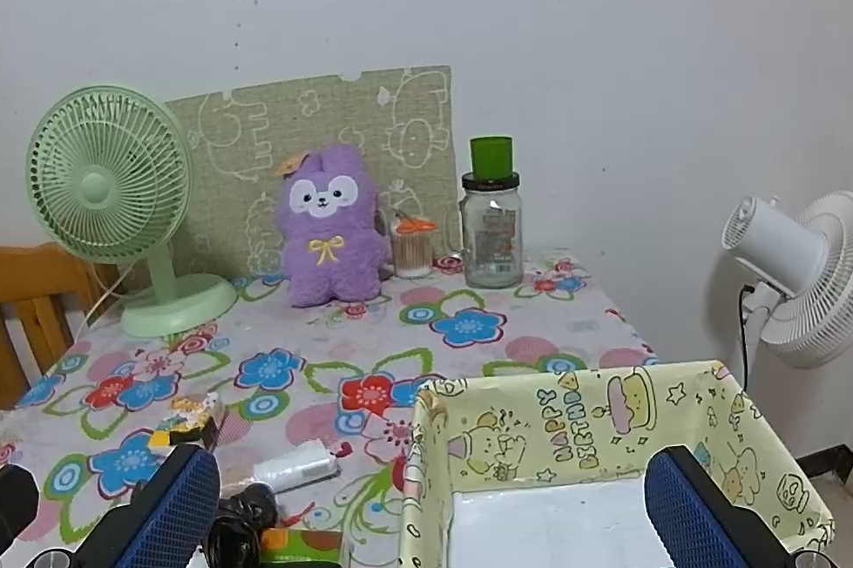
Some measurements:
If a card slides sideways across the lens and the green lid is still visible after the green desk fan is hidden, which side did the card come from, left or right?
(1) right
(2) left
(2) left
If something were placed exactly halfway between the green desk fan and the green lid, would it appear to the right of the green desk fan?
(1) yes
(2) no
(1) yes
